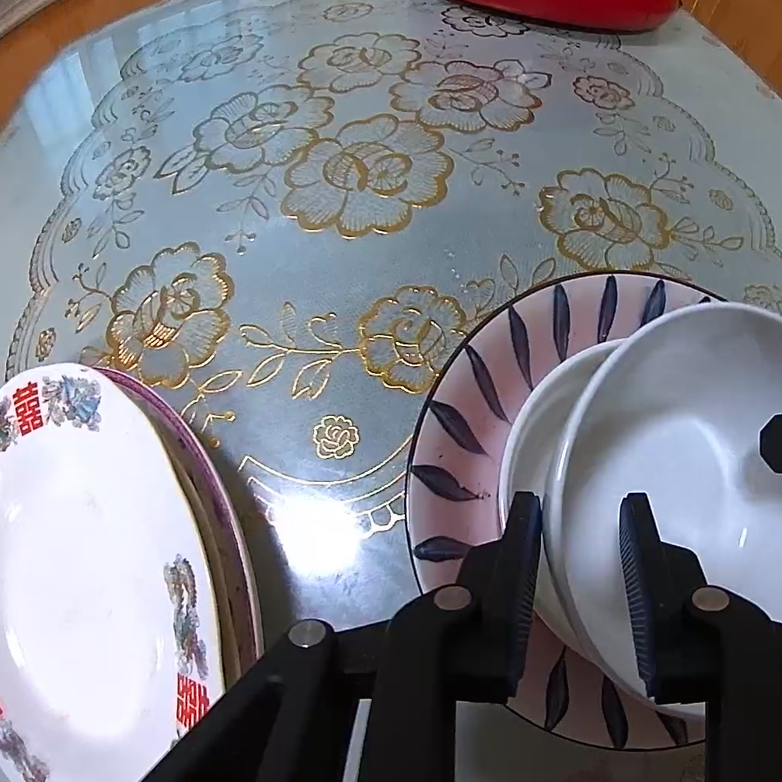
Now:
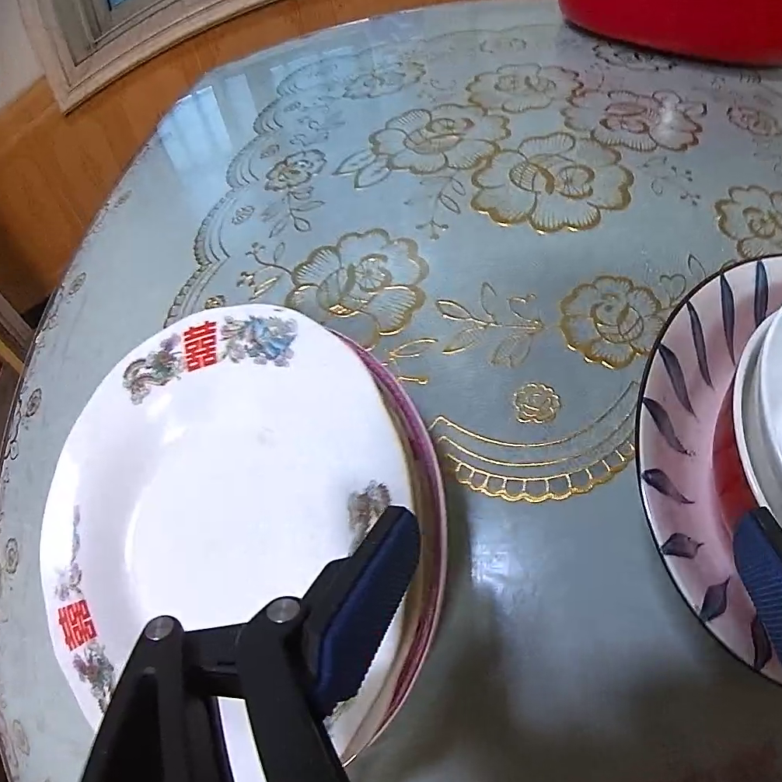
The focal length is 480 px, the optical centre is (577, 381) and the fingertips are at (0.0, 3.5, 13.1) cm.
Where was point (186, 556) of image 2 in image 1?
[53, 622]
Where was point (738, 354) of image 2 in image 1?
[528, 388]
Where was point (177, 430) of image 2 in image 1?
[18, 503]
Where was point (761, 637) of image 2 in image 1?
[559, 685]
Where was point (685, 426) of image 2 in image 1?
[474, 469]
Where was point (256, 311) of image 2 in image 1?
[67, 370]
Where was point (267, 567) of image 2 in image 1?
[112, 636]
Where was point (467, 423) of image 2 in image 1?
[272, 461]
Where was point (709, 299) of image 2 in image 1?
[500, 334]
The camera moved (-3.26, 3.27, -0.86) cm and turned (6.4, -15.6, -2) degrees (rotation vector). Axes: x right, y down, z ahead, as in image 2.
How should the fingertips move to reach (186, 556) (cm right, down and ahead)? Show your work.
In image 1: (53, 622)
Lens distortion: too large to triangulate
Depth by eye ~ 14.6 cm
Right of the camera ~ -17.0 cm
Down from the camera ~ 7.6 cm
From the fingertips = (right, down, depth) - fingertips = (-17.0, 7.6, 14.6) - (0.0, 3.5, 13.1) = (-17.0, 4.1, 1.5) cm
If I closed now, would that point be between the fingertips? no
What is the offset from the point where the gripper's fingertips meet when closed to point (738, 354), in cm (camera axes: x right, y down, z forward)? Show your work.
In image 1: (528, 388)
Lens distortion: small
Without the rotation = (528, 388) rotated by (-6.4, 15.6, 2) degrees = (659, 443)
Disparity in y = 443 - 354 = 89 px
Pixels from centre = 443 - 381 = 62 px
Depth = (focal length * move down - pixels from centre * move ahead) / disparity = (480 * 3.27 - 62 * (-0.86)) / 89 = (1569.6 - (-53.32)) / 89 = 1622.92 / 89 = 18.2 cm
Right of the camera ~ 6.4 cm
Down from the camera ~ -1.1 cm
From the fingertips = (right, down, depth) - fingertips = (6.4, -1.1, 18.2) - (0.0, 3.5, 13.1) = (6.4, -4.6, 5.1) cm
If I closed now, would that point be between the fingertips? no
